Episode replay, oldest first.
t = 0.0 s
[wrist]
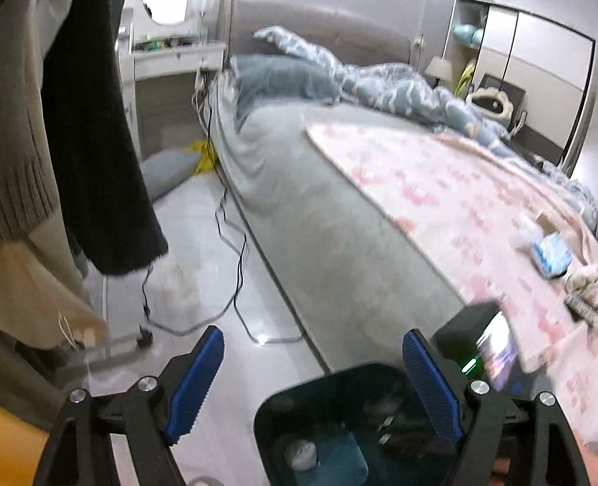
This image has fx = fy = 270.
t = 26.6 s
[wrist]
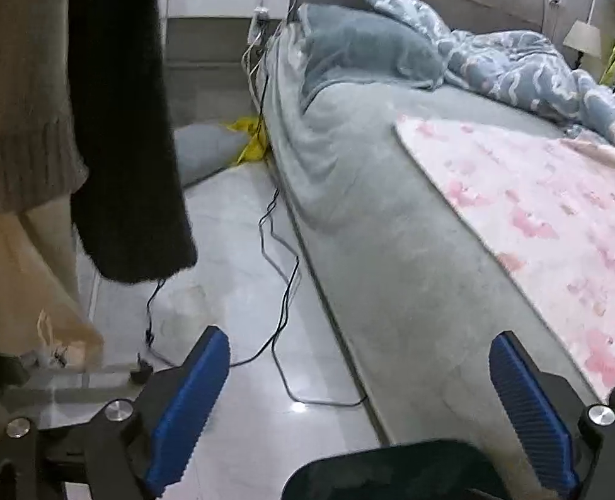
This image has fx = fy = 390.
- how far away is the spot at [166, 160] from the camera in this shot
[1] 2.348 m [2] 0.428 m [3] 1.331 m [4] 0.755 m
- 2
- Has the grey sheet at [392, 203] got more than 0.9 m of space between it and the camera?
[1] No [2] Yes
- 1
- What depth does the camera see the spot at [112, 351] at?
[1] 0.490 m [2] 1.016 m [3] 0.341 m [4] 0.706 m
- 4
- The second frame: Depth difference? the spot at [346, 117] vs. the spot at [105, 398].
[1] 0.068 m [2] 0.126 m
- 2
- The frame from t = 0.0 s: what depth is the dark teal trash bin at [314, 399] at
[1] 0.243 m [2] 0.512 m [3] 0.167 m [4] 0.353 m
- 4
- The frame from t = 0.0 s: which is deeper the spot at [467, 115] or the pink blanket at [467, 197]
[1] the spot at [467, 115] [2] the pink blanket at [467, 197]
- 1
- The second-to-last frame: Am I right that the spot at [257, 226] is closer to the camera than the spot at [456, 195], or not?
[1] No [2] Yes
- 1
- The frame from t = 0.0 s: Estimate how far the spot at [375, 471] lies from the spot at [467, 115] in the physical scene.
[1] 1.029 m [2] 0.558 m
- 1
